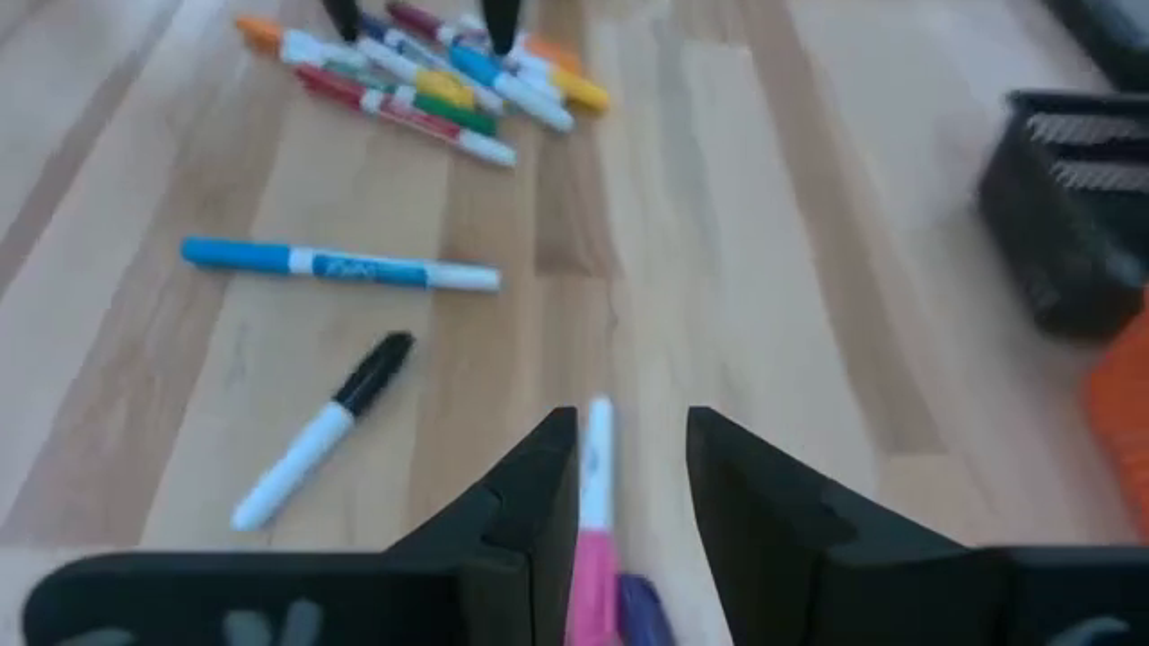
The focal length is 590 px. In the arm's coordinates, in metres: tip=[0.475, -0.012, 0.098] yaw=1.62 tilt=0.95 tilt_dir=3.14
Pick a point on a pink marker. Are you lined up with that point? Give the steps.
Pink marker: at (593, 494)
Going straight down, the gripper lands at: (582, 553)
Gap right in the picture ≈ 0.003 m
Gap up in the picture ≈ 0.017 m
Picture right, in the arm's axes = (cos(yaw), sin(yaw)) = (cos(1.62), sin(1.62)) = (-0.049, 0.999)
Picture up, in the arm's axes = (-sin(yaw), cos(yaw)) = (-0.999, -0.049)
Move = gap right × picture right + gap up × picture up = 0.003 × (-0.049, 0.999) + 0.017 × (-0.999, -0.049) = (-0.017, 0.002) m
New position = tip + move = (0.475, -0.012) + (-0.017, 0.002) = (0.458, -0.010) m
Distance to move = √((-0.017)² + 0.002²) = 0.017 m
Lined up (within 0.02 m)? 0.017 < 0.02, so yes
